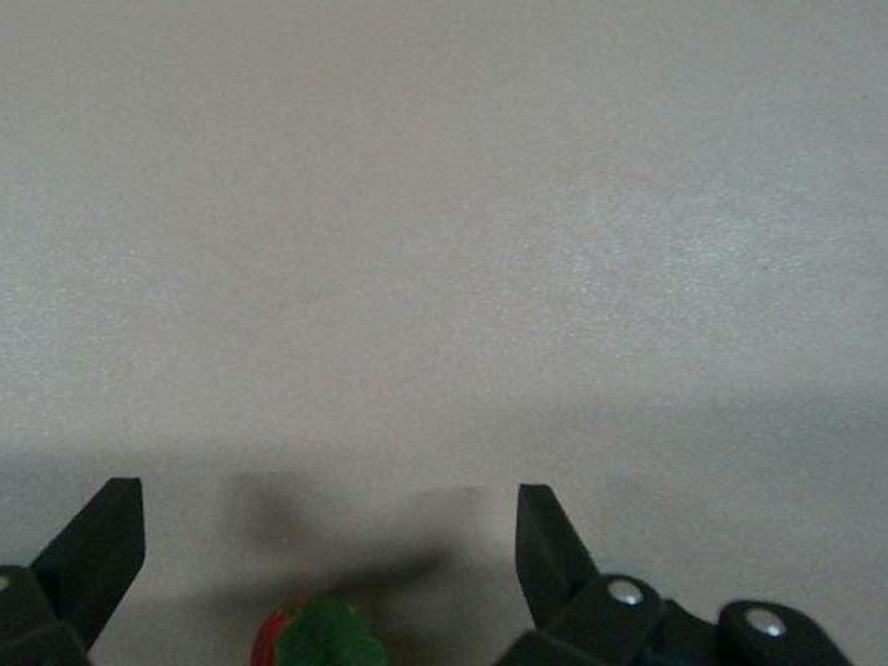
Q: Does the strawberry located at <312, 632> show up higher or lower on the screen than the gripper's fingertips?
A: lower
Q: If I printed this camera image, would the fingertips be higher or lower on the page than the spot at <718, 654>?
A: higher
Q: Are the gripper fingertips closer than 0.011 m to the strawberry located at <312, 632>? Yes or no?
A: no
